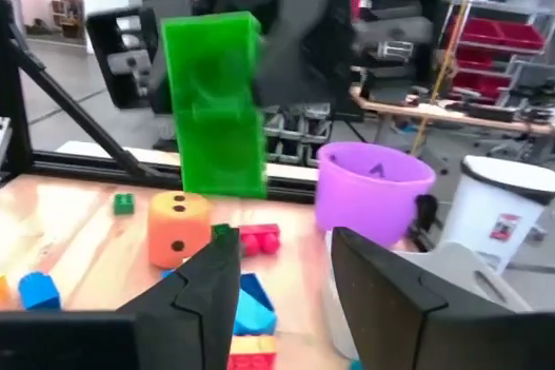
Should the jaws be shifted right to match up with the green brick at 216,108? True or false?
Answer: False
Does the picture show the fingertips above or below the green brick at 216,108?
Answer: Below
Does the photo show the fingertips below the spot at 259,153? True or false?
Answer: True
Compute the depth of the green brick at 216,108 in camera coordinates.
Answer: 13.0 centimetres
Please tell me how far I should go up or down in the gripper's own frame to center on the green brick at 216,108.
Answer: Up by 3.6 centimetres
